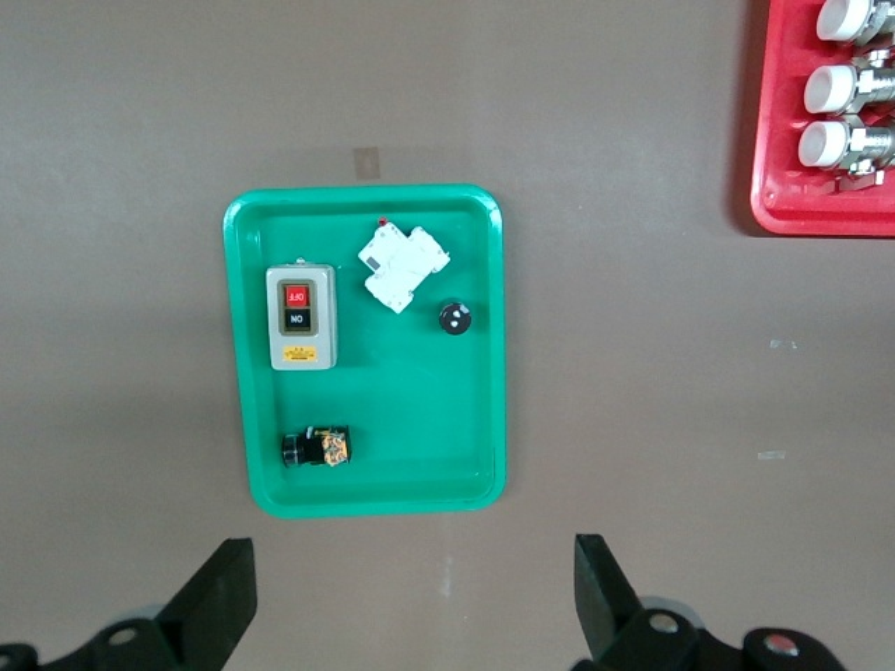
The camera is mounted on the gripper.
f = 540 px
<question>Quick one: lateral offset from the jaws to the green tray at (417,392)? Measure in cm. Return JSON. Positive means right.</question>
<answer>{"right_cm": -2.7}</answer>
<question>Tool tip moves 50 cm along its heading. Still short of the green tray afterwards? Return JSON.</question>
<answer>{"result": false}</answer>
